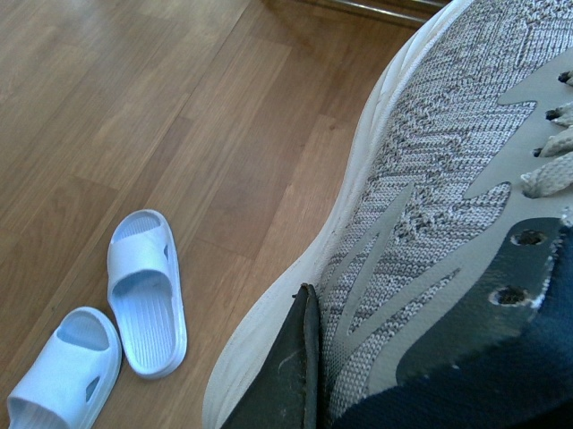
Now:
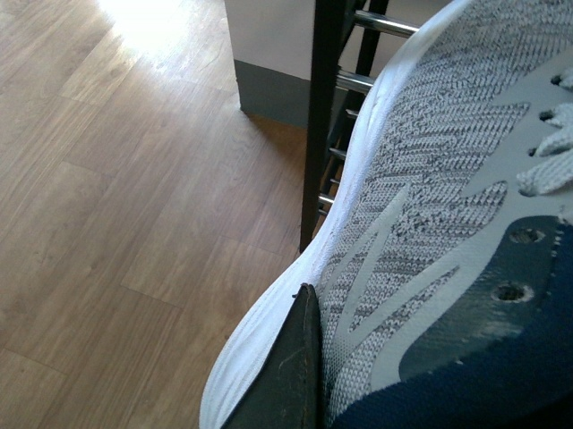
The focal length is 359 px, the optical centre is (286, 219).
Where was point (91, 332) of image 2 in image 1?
hidden
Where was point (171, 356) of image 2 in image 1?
hidden
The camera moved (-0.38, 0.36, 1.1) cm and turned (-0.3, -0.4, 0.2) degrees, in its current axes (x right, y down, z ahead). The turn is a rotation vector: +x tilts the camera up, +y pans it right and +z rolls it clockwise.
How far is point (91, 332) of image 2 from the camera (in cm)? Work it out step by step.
In image 1: hidden, so can't triangulate
Estimated depth ≈ 59.2 cm
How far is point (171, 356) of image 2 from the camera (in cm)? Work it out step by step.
In image 1: hidden, so can't triangulate
Estimated depth ≈ 57.8 cm
